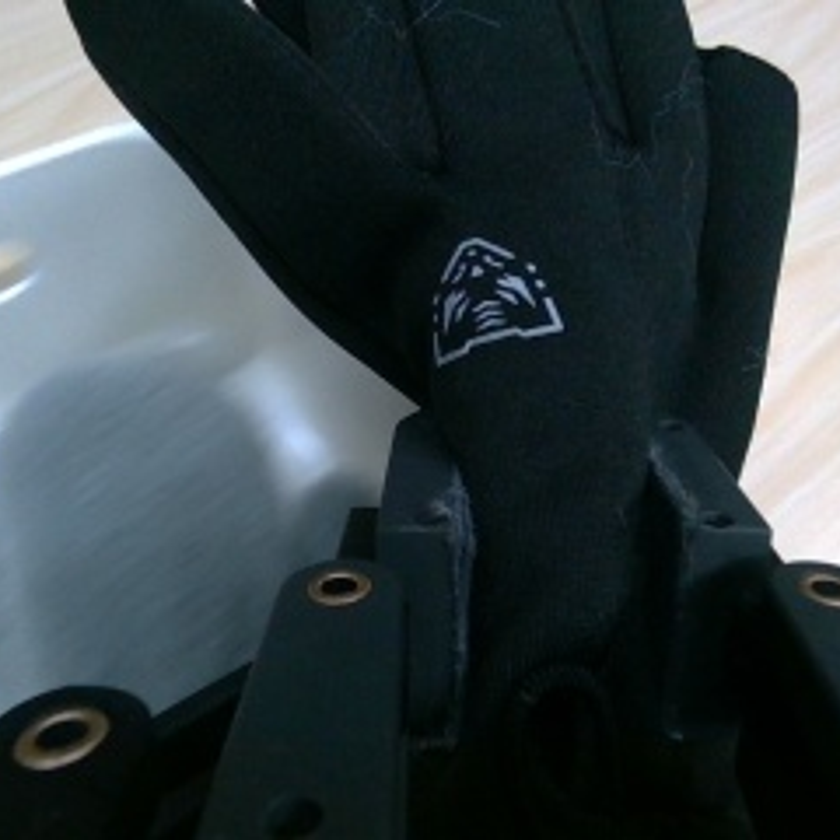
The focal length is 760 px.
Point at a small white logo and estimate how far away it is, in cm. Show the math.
Position in the image: (491, 302)
Edge pixels: (435, 308), (539, 279)
Size in the image = √((539 − 435)² + (308 − 279)²) = 108 px
Real size ≈ 1.4 cm
Depth = focal length × real size / size in the image = 760 × 1.4 / 108 = 9.9 cm
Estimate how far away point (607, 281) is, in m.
0.101
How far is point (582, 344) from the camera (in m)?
0.094
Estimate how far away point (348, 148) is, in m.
0.109
